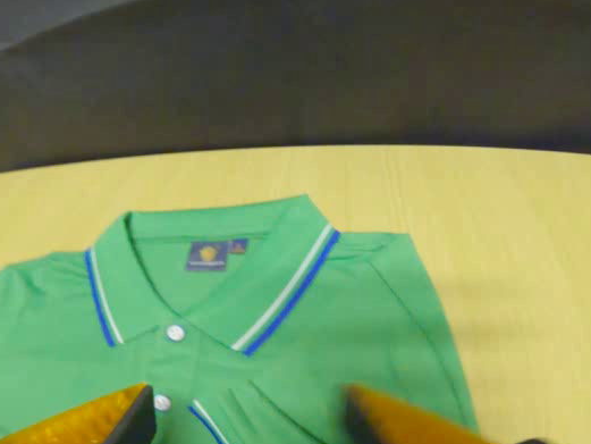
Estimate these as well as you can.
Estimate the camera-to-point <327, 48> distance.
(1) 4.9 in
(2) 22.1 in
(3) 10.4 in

3

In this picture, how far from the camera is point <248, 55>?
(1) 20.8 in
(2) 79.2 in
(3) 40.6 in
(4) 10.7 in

4

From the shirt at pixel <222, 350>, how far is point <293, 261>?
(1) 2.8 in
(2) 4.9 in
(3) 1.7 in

1

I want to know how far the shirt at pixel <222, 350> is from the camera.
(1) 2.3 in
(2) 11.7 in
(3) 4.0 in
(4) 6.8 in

4

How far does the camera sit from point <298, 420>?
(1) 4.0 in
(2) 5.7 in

2

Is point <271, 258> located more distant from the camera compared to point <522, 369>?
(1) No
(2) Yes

2

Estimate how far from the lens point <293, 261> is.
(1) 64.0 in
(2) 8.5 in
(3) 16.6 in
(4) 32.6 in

2

